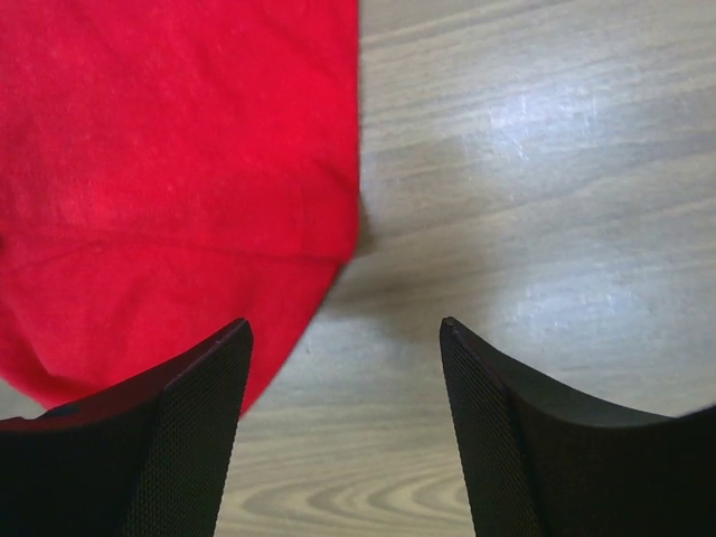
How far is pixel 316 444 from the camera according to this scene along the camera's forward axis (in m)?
0.204

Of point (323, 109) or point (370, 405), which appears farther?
point (370, 405)

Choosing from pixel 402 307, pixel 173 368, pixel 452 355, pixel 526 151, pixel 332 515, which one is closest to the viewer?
pixel 173 368

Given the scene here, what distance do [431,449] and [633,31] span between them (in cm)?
17.9

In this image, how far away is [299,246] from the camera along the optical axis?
0.591 feet

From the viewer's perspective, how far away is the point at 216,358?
11.4 cm

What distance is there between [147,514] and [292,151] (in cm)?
13.2

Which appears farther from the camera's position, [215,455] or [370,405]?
[370,405]

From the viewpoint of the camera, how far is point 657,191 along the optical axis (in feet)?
0.517

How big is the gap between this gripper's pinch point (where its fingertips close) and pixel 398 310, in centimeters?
4.1

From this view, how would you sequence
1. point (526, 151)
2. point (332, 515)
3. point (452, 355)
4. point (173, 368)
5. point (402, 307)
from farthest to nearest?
1. point (332, 515)
2. point (402, 307)
3. point (526, 151)
4. point (452, 355)
5. point (173, 368)

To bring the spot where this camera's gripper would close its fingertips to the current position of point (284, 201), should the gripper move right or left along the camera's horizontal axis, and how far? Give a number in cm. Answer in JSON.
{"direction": "left", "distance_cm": 2.5}

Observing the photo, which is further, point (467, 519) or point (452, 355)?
point (467, 519)

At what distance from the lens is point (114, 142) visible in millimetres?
179

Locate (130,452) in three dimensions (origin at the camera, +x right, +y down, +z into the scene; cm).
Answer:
(-3.9, 3.0, 7.3)

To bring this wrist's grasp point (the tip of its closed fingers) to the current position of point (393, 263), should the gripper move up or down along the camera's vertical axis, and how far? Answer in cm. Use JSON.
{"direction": "up", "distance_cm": 2.3}

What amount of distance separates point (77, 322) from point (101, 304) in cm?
1.5

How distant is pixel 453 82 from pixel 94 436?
0.153 m

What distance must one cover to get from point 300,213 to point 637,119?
0.420ft

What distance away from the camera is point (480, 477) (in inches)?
3.97

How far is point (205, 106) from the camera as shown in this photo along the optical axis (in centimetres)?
17.4

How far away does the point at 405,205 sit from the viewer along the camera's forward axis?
17.3cm

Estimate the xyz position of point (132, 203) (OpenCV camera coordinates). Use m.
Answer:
(-0.096, -0.028, 0.183)

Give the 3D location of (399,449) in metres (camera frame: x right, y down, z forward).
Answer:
(0.018, 0.080, 0.197)

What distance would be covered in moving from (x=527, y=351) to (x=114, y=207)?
181 millimetres

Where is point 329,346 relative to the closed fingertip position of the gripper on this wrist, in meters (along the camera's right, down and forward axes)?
(-0.008, 0.013, 0.043)

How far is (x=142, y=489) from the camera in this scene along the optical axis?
77mm
